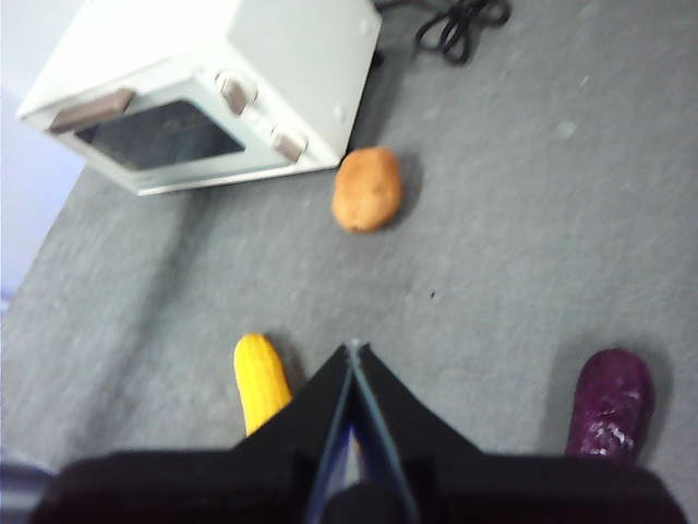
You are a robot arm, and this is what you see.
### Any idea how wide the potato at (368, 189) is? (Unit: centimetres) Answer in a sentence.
I'd put it at 6.4cm.

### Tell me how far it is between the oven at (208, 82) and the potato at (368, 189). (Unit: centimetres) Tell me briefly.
Straight line: 16.8cm.

